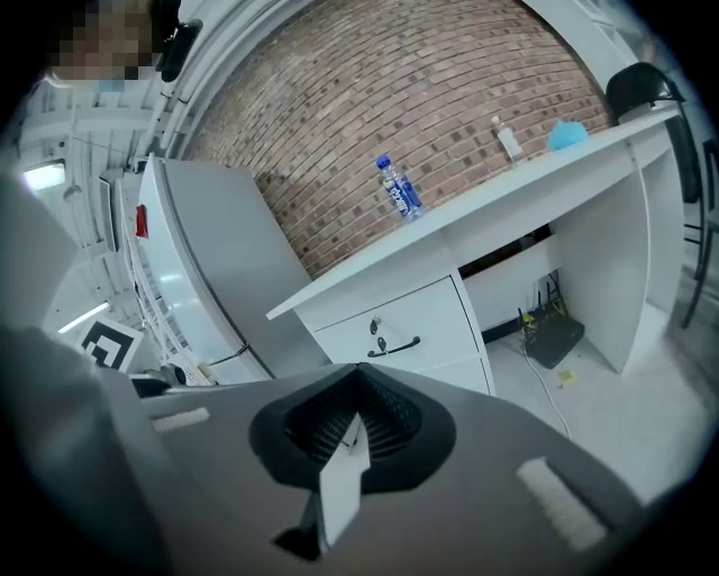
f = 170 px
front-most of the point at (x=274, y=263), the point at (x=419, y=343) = the point at (x=419, y=343)
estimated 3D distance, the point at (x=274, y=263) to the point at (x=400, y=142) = 78 cm
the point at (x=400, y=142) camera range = 62 cm
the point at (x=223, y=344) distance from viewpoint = 43 cm
